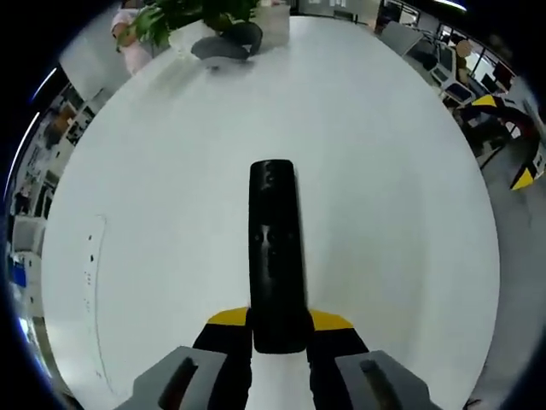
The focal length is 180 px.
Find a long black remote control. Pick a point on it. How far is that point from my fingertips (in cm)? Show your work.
Where the fingertips would meet: at (278, 288), depth ≈ 12.4 cm
Long black remote control: at (281, 322), depth ≈ 10.0 cm
Forward = object depth - fingertip depth = 10.0 - 12.4 = -2.4 cm
Right of the fingertips ≈ 0.3 cm
Down from the fingertips ≈ 1.4 cm
Total distance = √(forward² + right² + down²) = √((-2.4)² + 0.3² + 1.4²) = 2.8 cm
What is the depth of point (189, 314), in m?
0.126
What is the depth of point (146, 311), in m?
0.126
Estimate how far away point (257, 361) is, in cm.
11.3
